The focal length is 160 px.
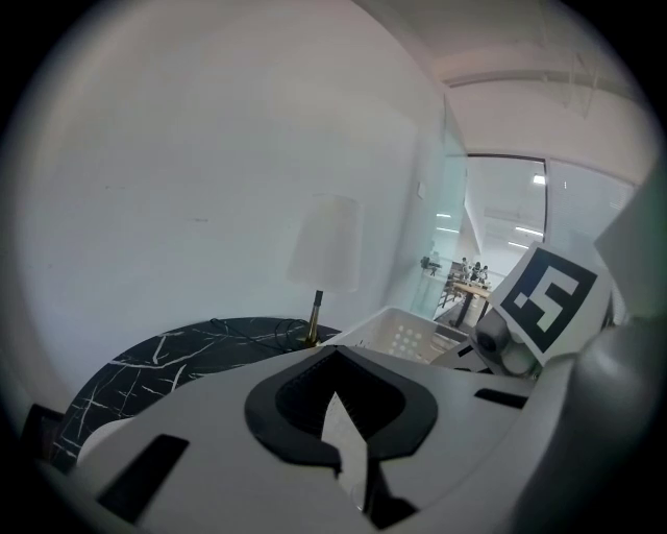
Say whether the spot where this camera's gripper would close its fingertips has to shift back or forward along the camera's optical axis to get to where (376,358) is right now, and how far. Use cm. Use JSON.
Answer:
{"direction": "back", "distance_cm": 2.6}

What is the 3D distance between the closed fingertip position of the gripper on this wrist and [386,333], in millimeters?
177

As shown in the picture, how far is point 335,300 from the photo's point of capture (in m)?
0.701

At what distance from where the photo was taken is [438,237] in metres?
1.130

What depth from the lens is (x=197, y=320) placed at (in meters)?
0.377

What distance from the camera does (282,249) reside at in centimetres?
49.5

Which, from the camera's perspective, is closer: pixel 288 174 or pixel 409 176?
pixel 288 174

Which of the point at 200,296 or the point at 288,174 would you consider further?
the point at 288,174

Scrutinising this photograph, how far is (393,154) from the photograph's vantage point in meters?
0.672

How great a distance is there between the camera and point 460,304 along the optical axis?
328.1 centimetres

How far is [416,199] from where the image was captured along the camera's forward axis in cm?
88.8

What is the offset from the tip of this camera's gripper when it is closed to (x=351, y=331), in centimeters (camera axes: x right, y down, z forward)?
(1.3, 1.7, 5.8)

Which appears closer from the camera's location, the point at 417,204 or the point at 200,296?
the point at 200,296

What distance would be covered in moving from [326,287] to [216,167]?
16.81 inches

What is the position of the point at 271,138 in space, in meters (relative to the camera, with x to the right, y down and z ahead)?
(-0.183, -0.388, 0.372)

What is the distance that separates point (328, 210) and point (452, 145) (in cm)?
158.7

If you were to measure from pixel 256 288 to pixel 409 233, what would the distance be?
35.37 inches

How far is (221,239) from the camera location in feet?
1.245

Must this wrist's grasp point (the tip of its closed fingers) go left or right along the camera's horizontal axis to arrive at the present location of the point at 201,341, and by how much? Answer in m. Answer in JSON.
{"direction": "left", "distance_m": 0.343}

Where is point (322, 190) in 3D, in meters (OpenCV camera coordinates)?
(-0.037, -0.275, 0.520)

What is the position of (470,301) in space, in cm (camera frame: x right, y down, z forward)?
(280.7, 68.7, 257.7)

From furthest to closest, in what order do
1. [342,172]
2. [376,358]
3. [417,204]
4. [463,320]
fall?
[463,320]
[417,204]
[342,172]
[376,358]

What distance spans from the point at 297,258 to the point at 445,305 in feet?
13.627

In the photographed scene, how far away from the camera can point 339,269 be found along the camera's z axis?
292 millimetres

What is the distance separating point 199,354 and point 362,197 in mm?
755

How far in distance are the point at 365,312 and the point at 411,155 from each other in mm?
962

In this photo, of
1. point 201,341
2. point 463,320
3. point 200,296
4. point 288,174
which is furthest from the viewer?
point 463,320
